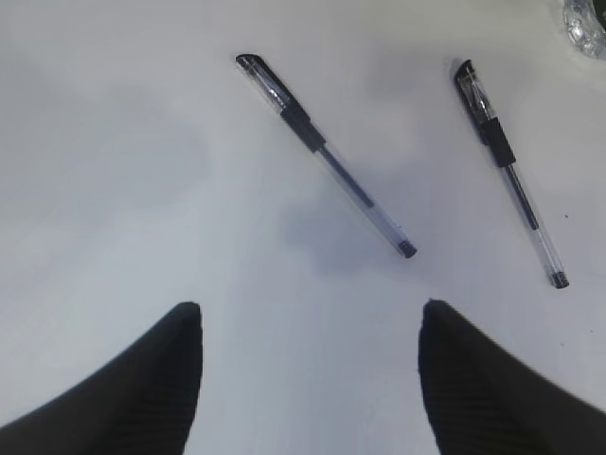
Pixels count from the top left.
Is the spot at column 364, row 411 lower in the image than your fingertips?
Yes.
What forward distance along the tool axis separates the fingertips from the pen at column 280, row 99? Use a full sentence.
The axial distance from the jaws to the pen at column 280, row 99 is 16.8 centimetres.
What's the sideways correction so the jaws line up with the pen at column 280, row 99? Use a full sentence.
Laterally, the pen at column 280, row 99 lies away from the gripper tips by 1.6 centimetres left.
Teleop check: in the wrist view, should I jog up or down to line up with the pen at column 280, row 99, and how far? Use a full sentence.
To line the gripper up with the pen at column 280, row 99 in its own frame, it must move 3.8 centimetres up.
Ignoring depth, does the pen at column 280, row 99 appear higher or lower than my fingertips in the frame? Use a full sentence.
The pen at column 280, row 99 is higher in the frame.
